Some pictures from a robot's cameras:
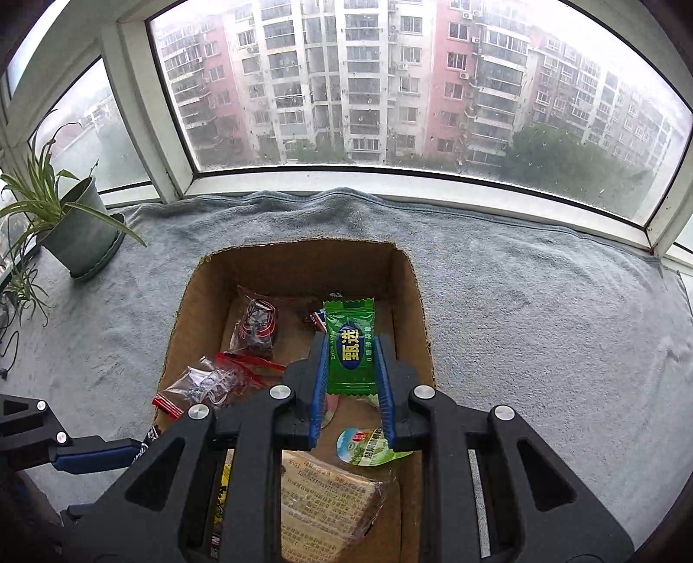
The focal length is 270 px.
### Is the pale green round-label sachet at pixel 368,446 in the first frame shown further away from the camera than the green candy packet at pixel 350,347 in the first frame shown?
yes

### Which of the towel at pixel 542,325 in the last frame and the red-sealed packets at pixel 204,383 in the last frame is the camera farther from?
My answer is the towel.

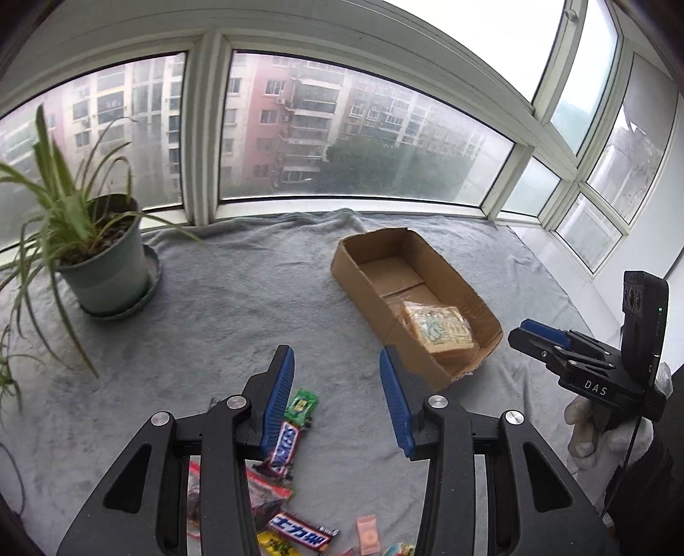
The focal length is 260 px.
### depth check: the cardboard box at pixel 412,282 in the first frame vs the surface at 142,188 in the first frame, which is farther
That's the surface at 142,188 in the first frame.

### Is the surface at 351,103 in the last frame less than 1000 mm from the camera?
yes

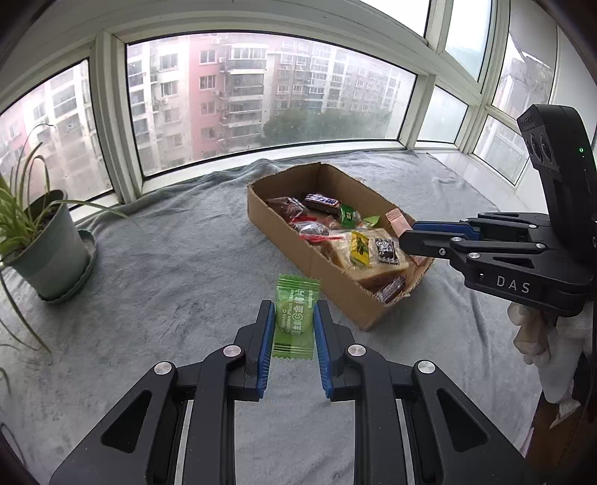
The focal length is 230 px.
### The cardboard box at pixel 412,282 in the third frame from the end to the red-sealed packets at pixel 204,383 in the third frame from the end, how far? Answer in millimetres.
Estimated: 160 mm.

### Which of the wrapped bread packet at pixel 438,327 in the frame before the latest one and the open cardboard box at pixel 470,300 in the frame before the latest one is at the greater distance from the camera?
The open cardboard box.

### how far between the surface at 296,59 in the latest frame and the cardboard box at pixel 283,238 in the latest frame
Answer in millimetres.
Straight line: 409 mm.

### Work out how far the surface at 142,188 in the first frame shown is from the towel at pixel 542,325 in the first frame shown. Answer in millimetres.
Just about 659 mm.

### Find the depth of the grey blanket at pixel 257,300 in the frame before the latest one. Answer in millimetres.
Roughly 357 mm from the viewpoint.

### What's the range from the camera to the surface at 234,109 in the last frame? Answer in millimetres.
Maybe 408 mm.

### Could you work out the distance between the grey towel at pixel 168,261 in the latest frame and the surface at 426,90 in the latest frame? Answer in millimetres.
About 908 mm apart.

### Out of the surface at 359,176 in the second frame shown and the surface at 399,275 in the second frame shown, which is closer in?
Going with the surface at 399,275 in the second frame shown.

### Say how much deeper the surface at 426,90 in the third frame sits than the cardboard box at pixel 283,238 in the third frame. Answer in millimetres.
About 266 mm.

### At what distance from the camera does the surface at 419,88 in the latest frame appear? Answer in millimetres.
Roughly 576 mm.

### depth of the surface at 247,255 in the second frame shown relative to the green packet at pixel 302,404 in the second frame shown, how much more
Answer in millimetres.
144 mm behind.

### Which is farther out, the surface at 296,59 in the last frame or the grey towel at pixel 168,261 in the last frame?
The surface at 296,59 in the last frame is deeper.

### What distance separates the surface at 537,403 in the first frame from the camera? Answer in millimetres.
Maybe 170 mm.

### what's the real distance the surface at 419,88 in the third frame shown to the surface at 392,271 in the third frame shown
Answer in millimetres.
Looks like 737 mm.

